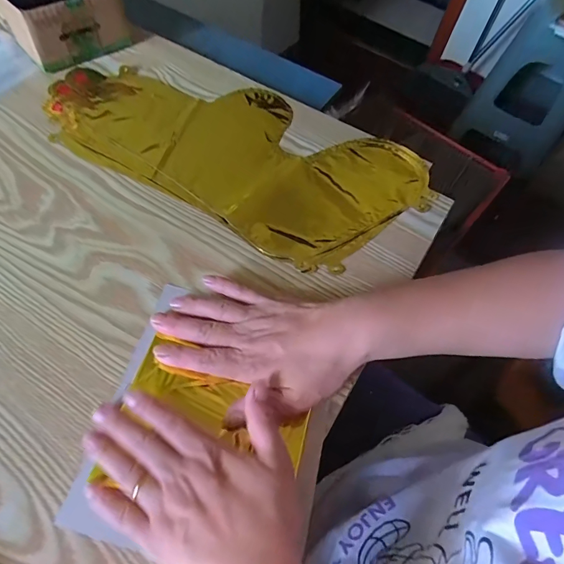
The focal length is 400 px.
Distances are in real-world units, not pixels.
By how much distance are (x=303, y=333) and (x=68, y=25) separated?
486 mm

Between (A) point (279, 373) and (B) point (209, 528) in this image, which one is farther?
(A) point (279, 373)

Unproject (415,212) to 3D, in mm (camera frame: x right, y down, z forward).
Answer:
(145, -75, 432)

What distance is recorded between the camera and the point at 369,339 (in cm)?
29.2

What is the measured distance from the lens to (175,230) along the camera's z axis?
39.2 cm

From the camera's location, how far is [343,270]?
0.384 m

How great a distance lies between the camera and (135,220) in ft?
1.298

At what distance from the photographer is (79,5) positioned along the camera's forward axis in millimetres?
473

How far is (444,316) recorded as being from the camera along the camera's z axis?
29.7 centimetres

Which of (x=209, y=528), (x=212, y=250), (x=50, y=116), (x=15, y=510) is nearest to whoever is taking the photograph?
(x=209, y=528)

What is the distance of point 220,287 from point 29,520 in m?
0.208

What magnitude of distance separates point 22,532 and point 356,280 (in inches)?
12.48

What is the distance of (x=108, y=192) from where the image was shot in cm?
41.0

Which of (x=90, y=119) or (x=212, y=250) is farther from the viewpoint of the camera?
(x=90, y=119)

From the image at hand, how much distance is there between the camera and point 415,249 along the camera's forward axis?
405mm

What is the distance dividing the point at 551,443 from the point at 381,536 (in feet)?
0.528

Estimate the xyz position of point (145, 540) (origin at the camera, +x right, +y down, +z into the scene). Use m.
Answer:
(-0.083, 0.158, 0.240)

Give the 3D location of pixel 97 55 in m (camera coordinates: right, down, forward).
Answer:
(-0.247, -0.304, 0.525)

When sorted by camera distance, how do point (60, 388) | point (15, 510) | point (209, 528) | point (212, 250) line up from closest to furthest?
1. point (209, 528)
2. point (15, 510)
3. point (60, 388)
4. point (212, 250)

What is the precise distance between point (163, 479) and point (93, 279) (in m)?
0.191

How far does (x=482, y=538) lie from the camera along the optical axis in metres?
0.202

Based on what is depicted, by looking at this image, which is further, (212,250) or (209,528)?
(212,250)

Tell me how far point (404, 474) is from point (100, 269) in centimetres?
35.2
